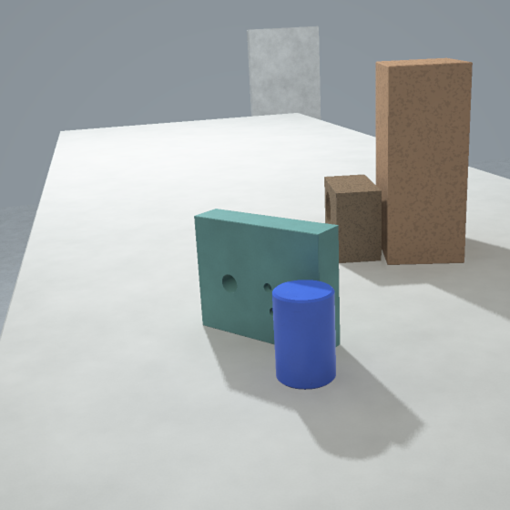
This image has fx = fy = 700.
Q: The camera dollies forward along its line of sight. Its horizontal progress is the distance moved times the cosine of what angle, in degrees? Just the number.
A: 17
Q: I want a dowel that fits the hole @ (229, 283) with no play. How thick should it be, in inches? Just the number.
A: 0.6
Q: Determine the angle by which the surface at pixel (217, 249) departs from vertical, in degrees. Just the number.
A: 0
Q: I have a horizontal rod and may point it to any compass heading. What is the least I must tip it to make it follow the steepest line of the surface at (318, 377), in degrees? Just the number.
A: 90
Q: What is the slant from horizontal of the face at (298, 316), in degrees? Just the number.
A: 90
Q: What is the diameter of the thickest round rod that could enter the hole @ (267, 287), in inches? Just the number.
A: 0.3
